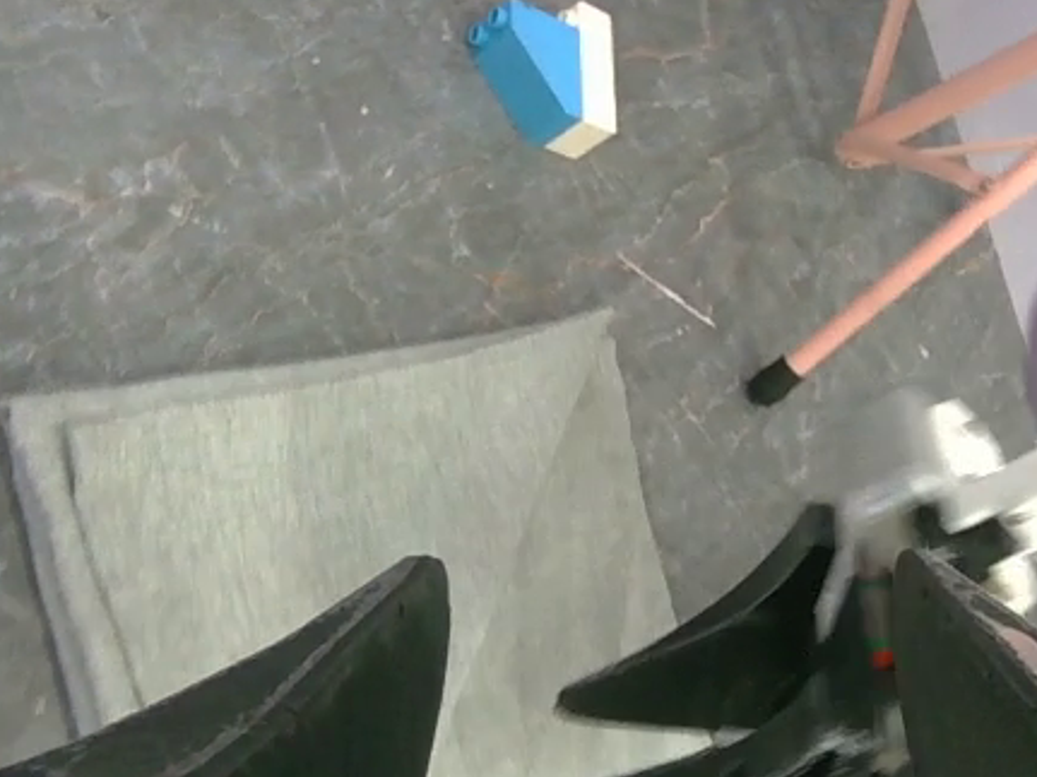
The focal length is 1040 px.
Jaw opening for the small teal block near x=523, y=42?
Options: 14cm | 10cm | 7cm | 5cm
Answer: 5cm
